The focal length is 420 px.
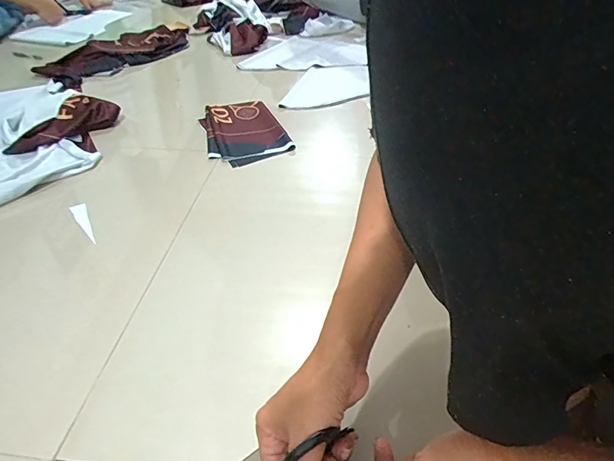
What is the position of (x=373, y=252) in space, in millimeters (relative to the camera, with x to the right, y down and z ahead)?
(61, 20, 385)

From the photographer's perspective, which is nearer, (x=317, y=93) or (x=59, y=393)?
(x=59, y=393)

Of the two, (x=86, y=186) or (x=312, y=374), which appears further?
(x=86, y=186)

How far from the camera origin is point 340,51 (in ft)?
4.24

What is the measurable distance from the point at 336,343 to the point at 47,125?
2.511ft

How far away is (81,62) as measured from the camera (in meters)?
1.08

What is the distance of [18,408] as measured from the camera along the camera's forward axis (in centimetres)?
84.4

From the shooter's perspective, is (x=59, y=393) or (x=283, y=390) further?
(x=59, y=393)

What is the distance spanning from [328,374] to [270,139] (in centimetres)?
60.9

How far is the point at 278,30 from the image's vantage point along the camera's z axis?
145.1 centimetres

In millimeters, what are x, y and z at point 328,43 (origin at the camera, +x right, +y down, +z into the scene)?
(69, -608, 1356)

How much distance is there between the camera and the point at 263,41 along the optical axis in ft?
4.40

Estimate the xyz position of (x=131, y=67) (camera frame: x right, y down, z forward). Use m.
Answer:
(-0.480, -0.445, 1.138)

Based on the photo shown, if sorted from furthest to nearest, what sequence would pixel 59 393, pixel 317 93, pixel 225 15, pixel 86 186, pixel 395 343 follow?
pixel 225 15 → pixel 317 93 → pixel 59 393 → pixel 86 186 → pixel 395 343

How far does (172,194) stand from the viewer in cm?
90.1

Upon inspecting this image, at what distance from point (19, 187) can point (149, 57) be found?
2.165 feet

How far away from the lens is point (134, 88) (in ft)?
3.90

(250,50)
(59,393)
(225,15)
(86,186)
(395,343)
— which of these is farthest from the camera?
(225,15)

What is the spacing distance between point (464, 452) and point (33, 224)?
770 millimetres

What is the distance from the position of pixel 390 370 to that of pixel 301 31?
1.30 metres

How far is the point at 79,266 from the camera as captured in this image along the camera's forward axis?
87.1 cm

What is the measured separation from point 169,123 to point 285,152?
704 millimetres

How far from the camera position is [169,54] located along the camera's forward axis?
125.5 cm
